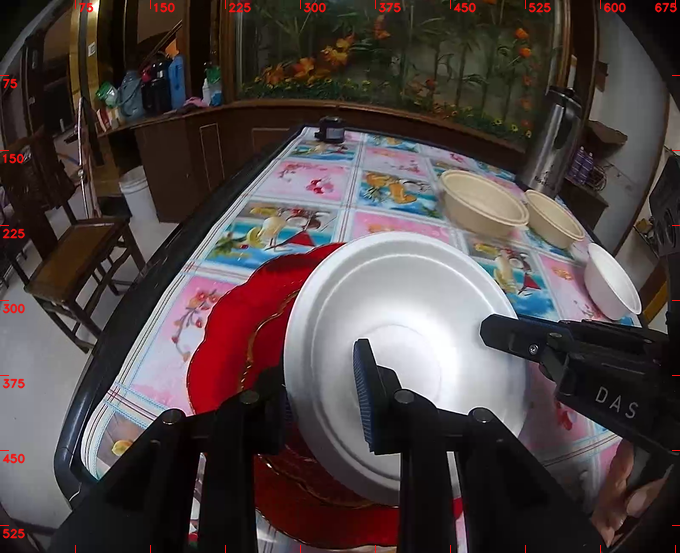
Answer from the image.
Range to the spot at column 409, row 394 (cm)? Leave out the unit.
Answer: 7.7
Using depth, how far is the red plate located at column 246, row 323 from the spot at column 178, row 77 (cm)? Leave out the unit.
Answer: 163.5
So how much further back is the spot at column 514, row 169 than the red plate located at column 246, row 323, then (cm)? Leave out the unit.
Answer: 43.6
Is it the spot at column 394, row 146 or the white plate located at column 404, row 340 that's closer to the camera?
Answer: white plate located at column 404, row 340
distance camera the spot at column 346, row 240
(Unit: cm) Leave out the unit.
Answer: 28.7
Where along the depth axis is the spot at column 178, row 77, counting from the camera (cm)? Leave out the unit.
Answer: 97.7
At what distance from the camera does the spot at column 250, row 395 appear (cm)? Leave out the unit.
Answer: 7.9
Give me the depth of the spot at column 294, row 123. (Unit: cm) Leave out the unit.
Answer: 118.2
